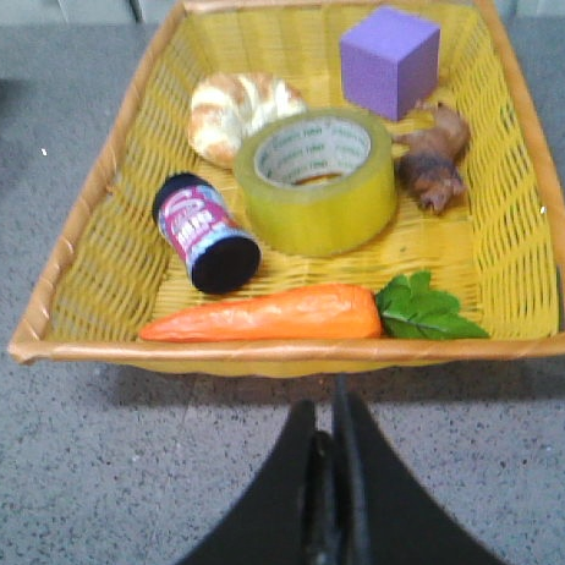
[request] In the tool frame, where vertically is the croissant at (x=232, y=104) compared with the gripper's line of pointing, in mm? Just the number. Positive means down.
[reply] -33
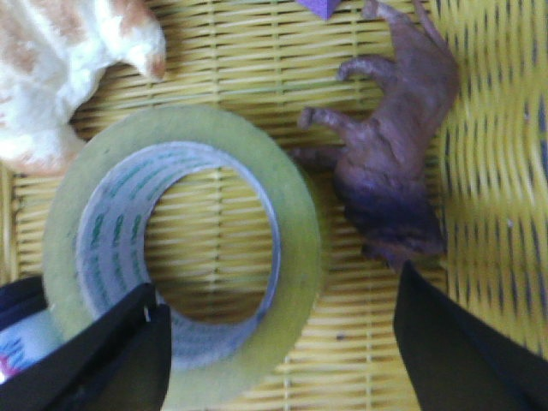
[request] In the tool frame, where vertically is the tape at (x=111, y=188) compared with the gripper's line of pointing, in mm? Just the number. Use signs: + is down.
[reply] -14
